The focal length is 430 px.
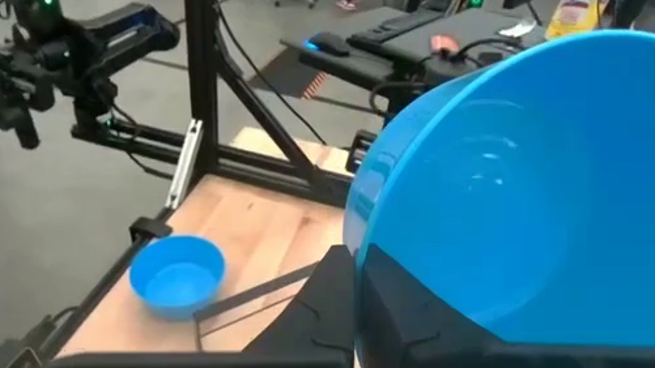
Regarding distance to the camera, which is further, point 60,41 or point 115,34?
point 115,34

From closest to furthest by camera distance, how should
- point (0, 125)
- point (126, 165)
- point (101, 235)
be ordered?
point (0, 125), point (101, 235), point (126, 165)

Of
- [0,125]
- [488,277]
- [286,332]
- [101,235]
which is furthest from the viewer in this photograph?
[101,235]

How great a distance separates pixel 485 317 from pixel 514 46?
44.24 inches

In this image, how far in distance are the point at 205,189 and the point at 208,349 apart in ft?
1.007

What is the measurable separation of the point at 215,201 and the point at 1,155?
6.193 ft

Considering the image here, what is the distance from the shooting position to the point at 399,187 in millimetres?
139

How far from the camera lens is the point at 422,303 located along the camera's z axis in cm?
7.3

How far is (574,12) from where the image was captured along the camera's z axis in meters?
1.144

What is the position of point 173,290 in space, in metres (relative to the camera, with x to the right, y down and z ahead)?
(-0.204, 0.141, 0.549)

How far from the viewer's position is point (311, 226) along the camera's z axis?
693mm

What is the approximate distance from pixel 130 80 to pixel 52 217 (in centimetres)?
138.8

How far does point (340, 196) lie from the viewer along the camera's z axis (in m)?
0.729

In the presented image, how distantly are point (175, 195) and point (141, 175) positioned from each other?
146.5 cm

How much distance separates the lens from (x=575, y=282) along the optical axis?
15.9 centimetres

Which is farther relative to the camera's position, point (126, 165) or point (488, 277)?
point (126, 165)

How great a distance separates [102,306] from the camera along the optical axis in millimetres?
522

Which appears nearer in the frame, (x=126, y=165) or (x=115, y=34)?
(x=115, y=34)

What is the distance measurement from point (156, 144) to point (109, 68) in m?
0.157

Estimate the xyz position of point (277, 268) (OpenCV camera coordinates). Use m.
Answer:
(-0.073, 0.123, 0.612)

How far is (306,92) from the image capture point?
3002 millimetres

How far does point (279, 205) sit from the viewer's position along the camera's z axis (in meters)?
0.723

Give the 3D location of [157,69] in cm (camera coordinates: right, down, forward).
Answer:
(-121.8, -81.7, 299.3)
